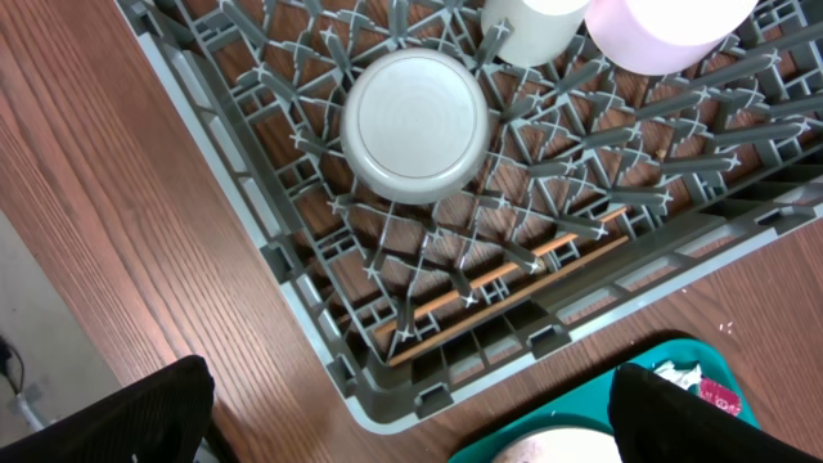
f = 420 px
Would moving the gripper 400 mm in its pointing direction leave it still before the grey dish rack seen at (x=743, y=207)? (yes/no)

No.

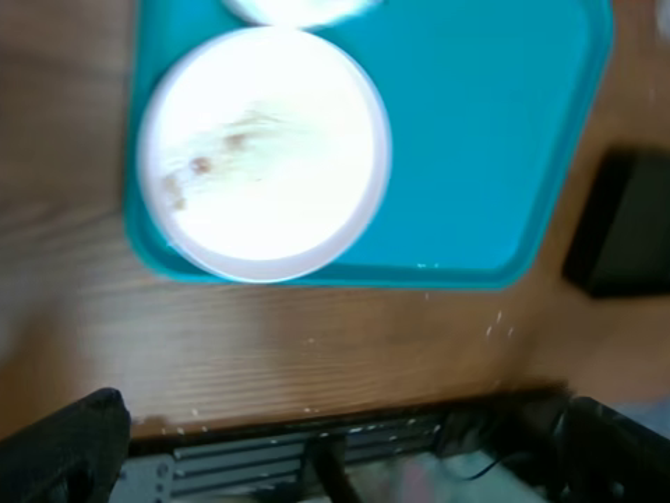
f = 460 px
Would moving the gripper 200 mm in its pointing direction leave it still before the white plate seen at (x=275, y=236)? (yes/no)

Yes.

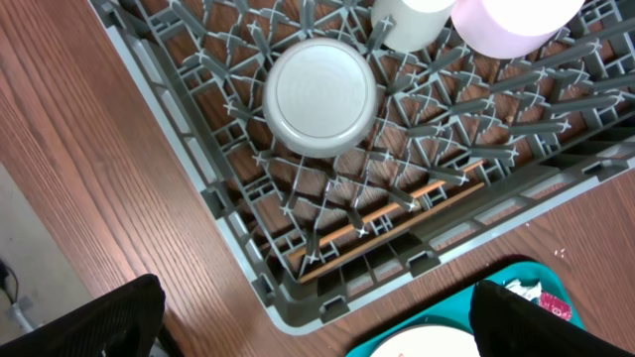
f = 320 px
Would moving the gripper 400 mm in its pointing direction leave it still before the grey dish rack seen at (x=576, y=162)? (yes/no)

No.

